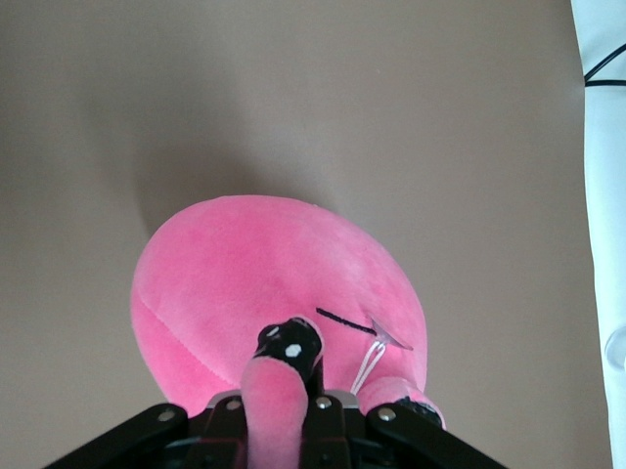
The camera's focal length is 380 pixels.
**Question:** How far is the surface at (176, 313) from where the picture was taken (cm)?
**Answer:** roughly 19.3 cm

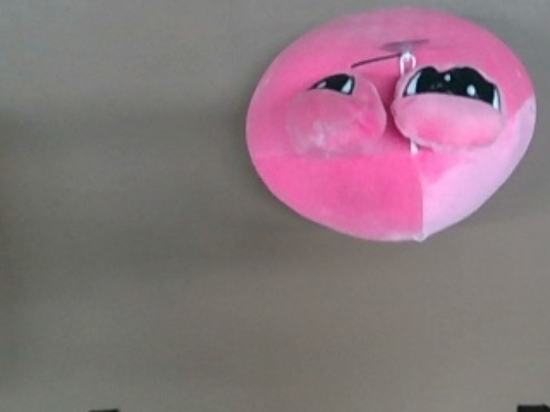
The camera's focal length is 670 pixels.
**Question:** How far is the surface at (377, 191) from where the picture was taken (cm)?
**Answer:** roughly 36.9 cm

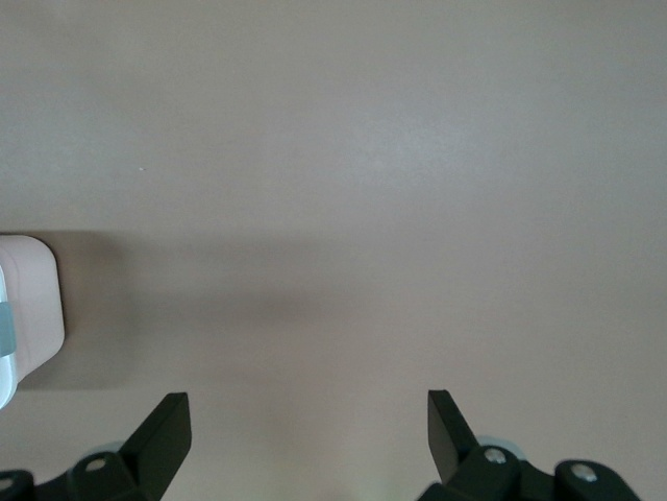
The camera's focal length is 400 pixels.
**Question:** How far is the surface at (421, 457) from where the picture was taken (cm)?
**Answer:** roughly 65.7 cm

